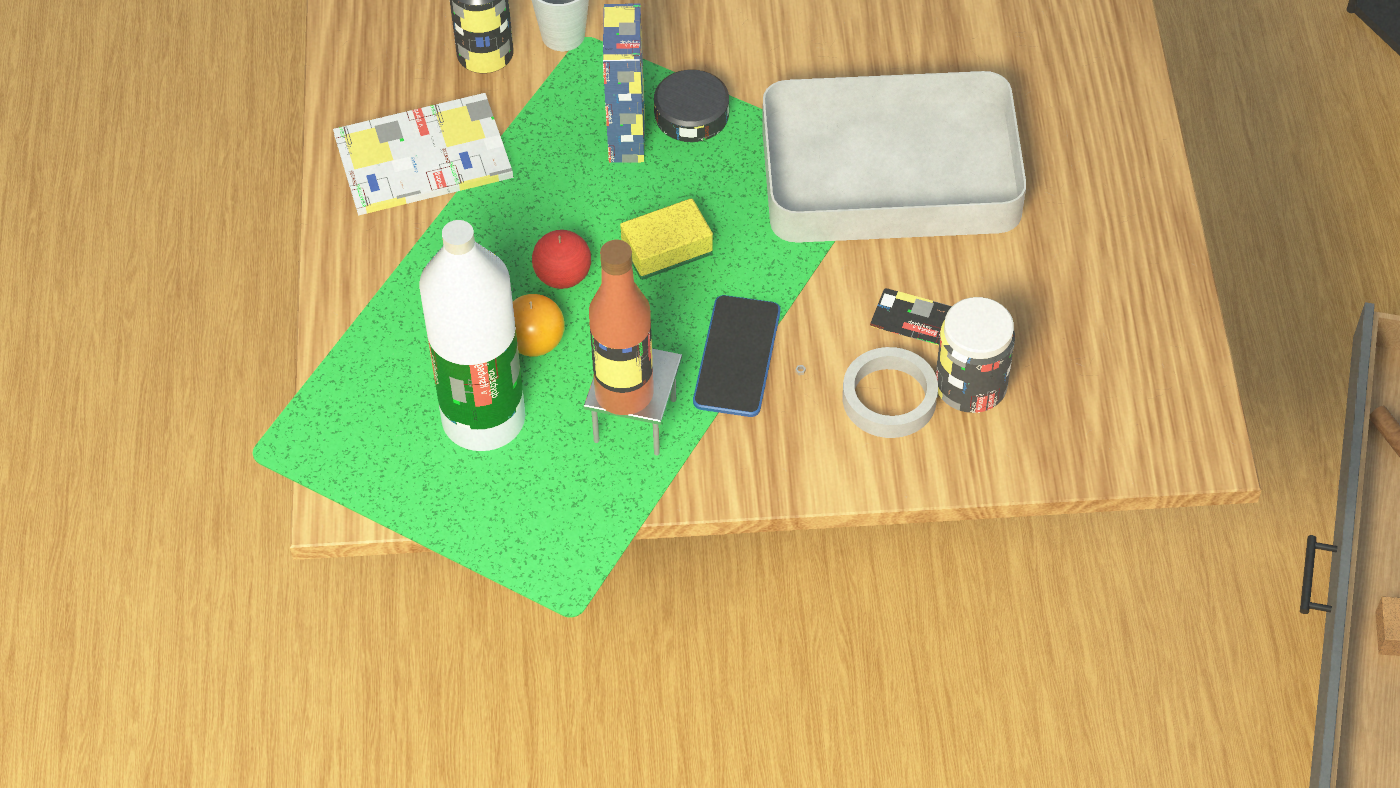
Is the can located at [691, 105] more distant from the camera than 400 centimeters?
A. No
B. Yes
A.
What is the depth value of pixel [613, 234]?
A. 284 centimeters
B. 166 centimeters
A.
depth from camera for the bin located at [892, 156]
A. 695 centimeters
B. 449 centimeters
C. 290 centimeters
C.
